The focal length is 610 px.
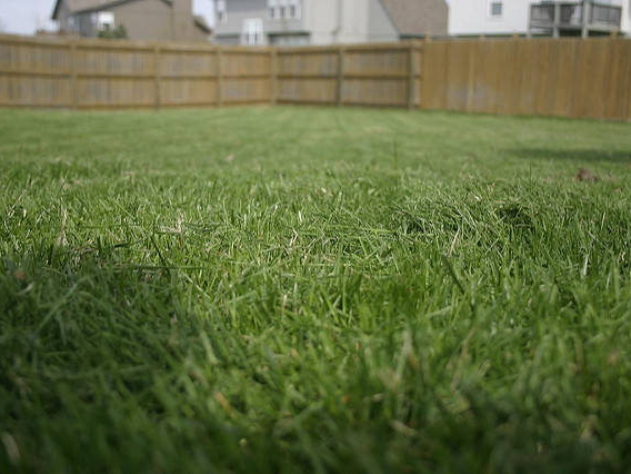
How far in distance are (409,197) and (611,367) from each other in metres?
1.62

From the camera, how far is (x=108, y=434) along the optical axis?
1015mm

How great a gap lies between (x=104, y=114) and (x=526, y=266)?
1674cm

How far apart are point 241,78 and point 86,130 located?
11.5m

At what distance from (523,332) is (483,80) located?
1875cm

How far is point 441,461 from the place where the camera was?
0.87 m

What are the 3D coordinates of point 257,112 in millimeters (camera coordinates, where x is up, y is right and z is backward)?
(3703, -1743, -18303)

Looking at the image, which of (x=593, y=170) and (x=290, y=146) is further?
(x=290, y=146)

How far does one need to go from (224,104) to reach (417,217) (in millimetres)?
19930

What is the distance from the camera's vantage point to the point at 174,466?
89 centimetres

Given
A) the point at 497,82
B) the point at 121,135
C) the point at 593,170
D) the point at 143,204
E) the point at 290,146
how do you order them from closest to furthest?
the point at 143,204, the point at 593,170, the point at 290,146, the point at 121,135, the point at 497,82

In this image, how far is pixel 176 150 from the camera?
7831 mm

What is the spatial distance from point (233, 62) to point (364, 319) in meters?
21.2

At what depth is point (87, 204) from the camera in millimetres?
2857

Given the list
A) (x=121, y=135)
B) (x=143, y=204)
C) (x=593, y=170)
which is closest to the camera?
(x=143, y=204)

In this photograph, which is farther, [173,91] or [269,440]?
[173,91]

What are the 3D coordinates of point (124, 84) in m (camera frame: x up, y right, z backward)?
(4.76, -5.94, -19.10)

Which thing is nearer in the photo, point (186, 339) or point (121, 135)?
point (186, 339)

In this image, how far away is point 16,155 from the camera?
236 inches

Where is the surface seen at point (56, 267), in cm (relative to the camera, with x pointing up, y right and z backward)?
(-9, -79, -188)

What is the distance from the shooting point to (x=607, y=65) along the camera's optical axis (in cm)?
1672

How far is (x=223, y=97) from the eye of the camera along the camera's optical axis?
21.3 meters

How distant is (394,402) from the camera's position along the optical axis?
1.11 meters
